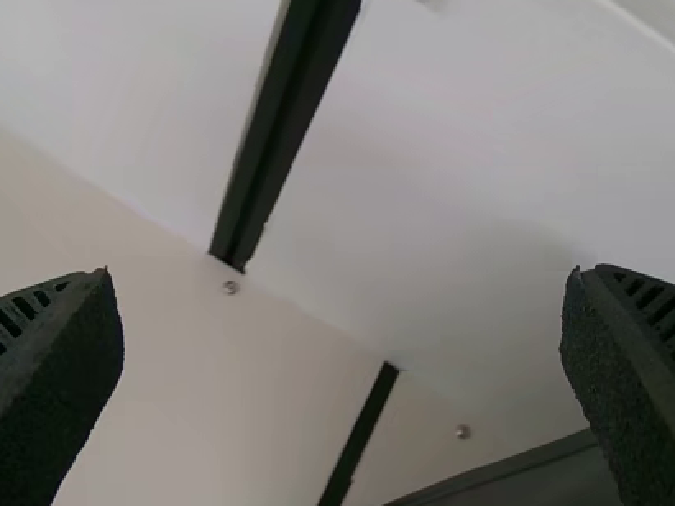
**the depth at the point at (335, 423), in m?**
About 0.57 metres.

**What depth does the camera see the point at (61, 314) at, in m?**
About 0.10 metres.

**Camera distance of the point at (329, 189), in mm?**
About 475 millimetres.

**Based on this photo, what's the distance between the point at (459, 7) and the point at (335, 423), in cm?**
About 37 centimetres.

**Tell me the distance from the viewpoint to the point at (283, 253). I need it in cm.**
About 56 centimetres.

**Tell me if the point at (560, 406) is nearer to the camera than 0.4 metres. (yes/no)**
No.

